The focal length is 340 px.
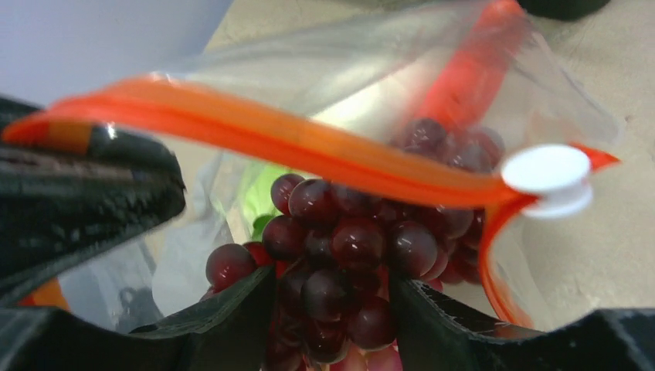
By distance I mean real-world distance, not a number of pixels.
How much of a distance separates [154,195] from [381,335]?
8.1 centimetres

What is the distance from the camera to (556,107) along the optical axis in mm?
228

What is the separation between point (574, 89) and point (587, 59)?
0.022 m

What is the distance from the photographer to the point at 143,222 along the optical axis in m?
0.071

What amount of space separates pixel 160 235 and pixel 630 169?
0.467 metres

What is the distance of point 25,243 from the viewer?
58 mm

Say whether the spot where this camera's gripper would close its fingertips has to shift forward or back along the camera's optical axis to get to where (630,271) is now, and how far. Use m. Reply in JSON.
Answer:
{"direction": "forward", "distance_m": 0.047}

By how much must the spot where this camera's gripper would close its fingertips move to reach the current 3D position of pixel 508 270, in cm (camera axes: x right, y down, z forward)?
(12.1, 1.9, 7.9)

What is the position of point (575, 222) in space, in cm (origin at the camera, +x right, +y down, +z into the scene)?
(15.4, 2.1, 21.1)

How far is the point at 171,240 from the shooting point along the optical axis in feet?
1.353

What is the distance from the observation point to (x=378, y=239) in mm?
111

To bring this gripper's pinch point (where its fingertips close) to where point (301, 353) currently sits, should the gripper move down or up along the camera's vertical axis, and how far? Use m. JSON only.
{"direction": "down", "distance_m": 0.025}

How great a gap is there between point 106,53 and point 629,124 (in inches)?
20.32

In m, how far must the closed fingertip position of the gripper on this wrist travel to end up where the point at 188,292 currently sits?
0.289

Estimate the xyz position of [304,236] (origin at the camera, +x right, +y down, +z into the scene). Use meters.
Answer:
(-0.011, 0.017, 0.126)

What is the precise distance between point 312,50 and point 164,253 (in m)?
0.301

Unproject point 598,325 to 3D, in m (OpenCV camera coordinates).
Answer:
(0.027, 0.014, 0.034)

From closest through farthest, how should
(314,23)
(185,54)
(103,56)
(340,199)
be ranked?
(340,199), (314,23), (103,56), (185,54)

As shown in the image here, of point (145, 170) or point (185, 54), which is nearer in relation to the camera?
point (145, 170)

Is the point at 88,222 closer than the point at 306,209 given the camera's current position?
Yes

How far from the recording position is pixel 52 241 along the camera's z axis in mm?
61

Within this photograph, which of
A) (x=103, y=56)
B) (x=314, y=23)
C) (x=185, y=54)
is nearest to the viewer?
(x=314, y=23)

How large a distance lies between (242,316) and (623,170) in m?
0.238

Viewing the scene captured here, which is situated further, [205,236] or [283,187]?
[205,236]

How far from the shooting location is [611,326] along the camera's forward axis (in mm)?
33

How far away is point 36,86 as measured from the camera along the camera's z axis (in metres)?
0.379

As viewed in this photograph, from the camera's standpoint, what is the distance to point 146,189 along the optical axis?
0.066 metres
